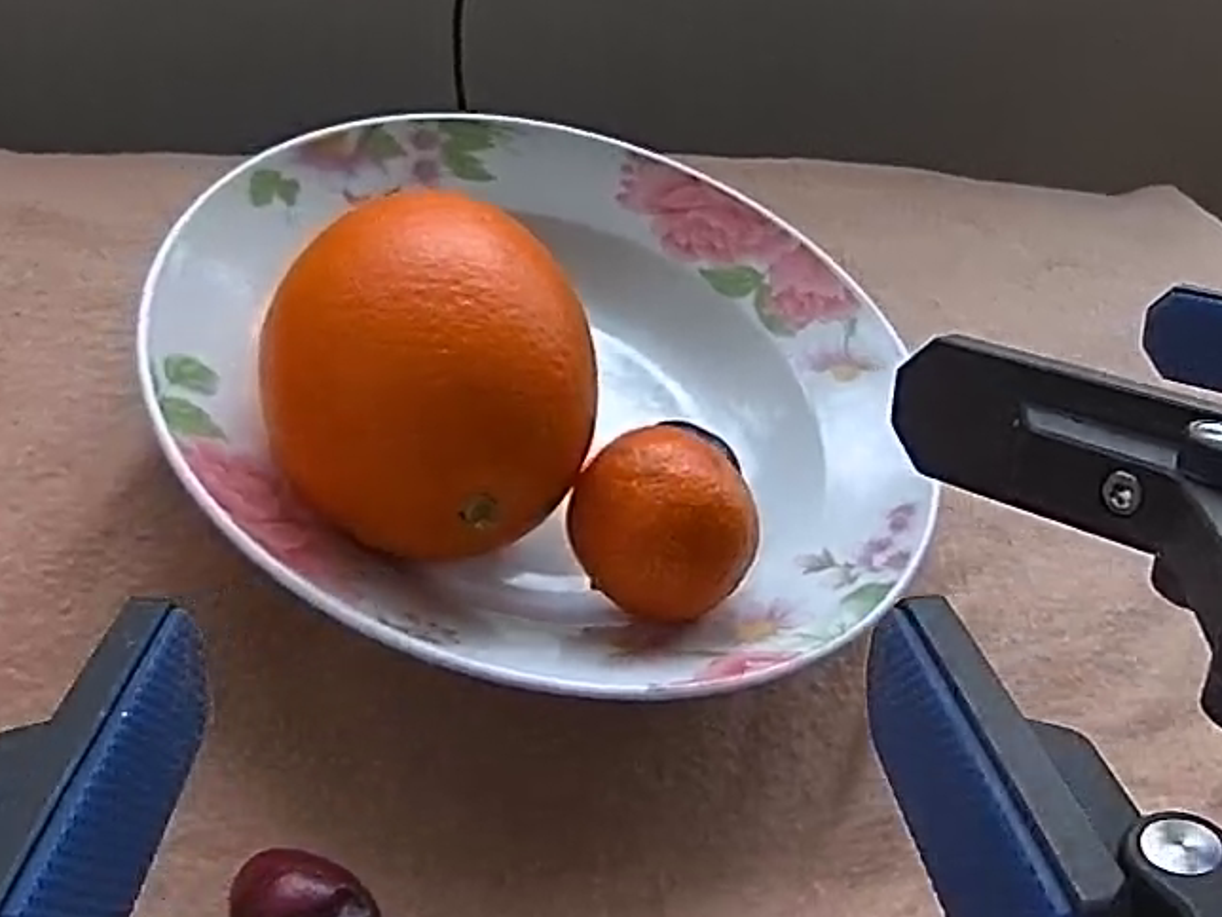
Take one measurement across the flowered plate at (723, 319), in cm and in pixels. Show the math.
True span ≈ 17.3 cm
Edges: (149, 277), (928, 536)
Span in pixels = √((928 − 149)² + (536 − 277)²) = 821 px
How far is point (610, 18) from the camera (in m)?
0.498
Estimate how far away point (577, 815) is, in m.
0.198
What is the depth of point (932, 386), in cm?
14.3
